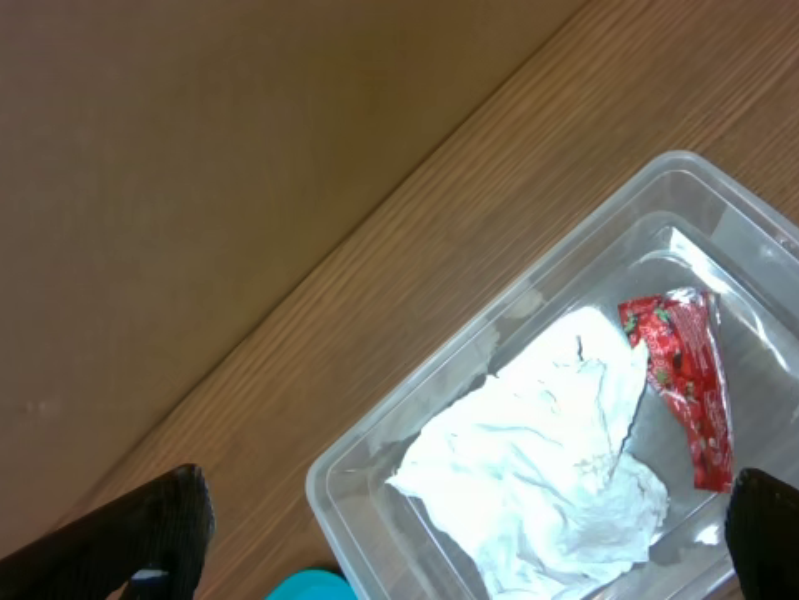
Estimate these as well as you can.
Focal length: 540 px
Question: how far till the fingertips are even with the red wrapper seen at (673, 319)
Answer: Estimated 26 cm.

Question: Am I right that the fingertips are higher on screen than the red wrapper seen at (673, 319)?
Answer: No.

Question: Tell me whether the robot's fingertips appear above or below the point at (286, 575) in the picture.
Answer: The robot's fingertips appear above the point at (286, 575) in the picture.

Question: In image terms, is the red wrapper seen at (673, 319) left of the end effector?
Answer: No.

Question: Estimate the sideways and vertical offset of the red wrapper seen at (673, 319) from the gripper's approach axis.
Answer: Move the gripper 14 cm to the right and 10 cm down.

